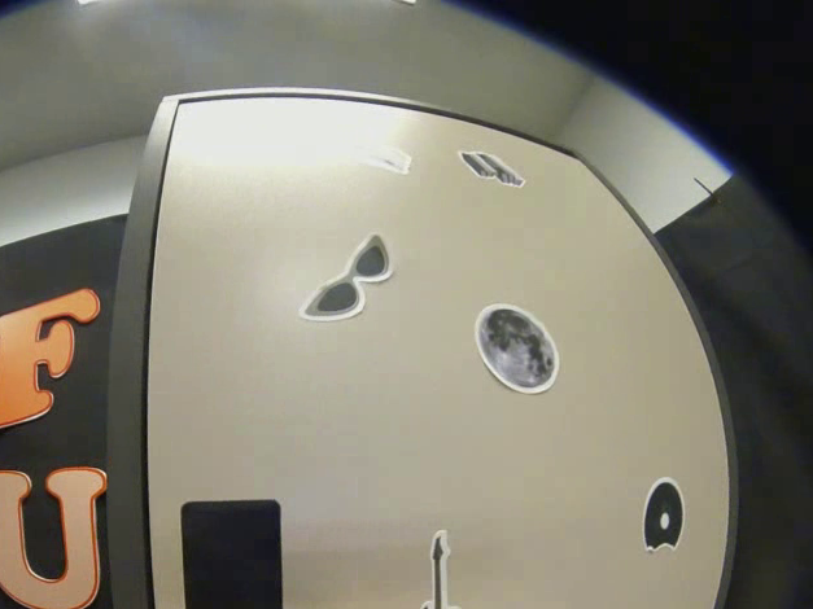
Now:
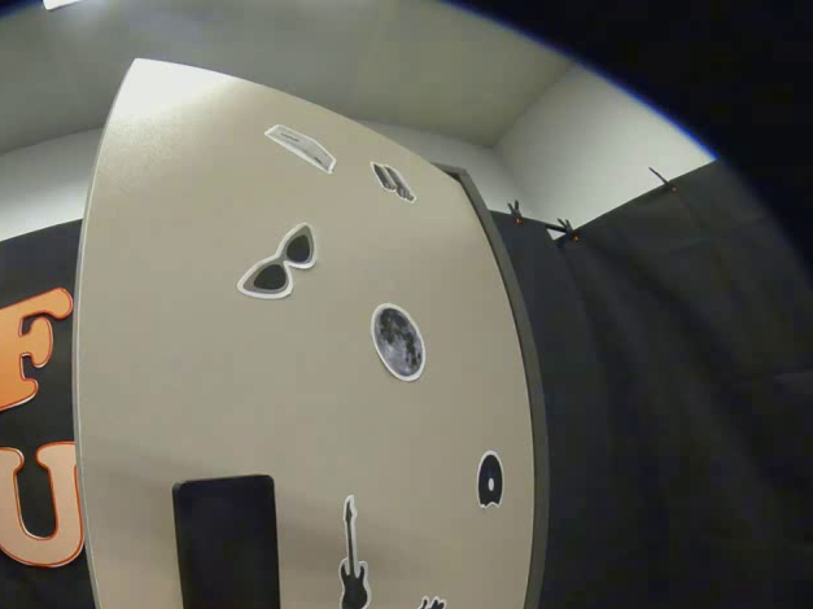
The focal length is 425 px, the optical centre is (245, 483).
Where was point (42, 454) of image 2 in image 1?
[52, 480]
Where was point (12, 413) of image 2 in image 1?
[21, 431]
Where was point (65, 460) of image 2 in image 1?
[80, 489]
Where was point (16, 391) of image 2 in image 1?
[27, 405]
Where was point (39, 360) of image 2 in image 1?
[57, 370]
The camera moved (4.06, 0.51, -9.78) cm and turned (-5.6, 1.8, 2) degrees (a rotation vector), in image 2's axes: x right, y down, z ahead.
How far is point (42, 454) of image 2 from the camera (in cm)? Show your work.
Same point in image 1: (52, 480)
Lens distortion: too large to triangulate
Depth by eye ≈ 79.4 cm
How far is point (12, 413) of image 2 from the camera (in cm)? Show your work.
Same point in image 1: (21, 431)
Lens distortion: too large to triangulate
Depth by eye ≈ 79.6 cm
